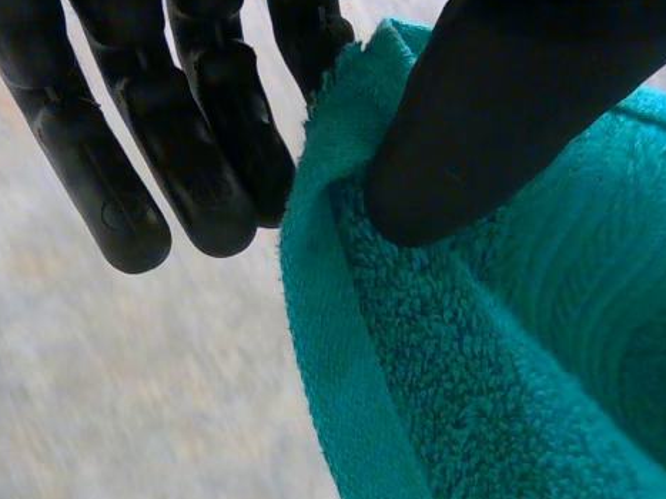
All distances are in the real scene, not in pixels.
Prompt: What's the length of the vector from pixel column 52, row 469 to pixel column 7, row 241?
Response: Taking depth into account, pixel column 52, row 469 and pixel column 7, row 241 are 26.2 cm apart.

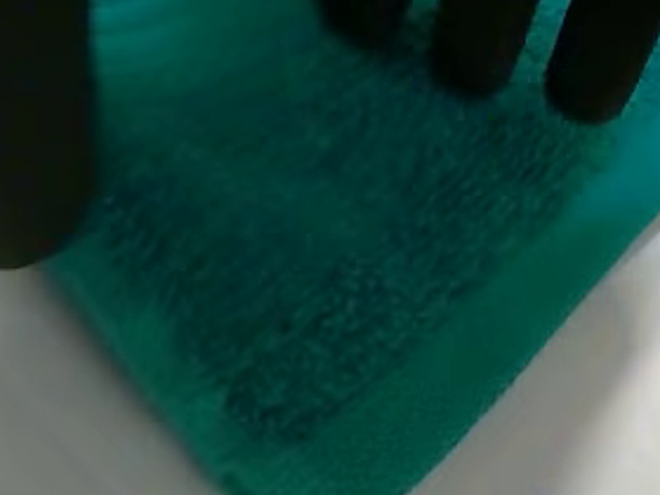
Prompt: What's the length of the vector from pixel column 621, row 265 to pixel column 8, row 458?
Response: Taking depth into account, pixel column 621, row 265 and pixel column 8, row 458 are 12.5 cm apart.

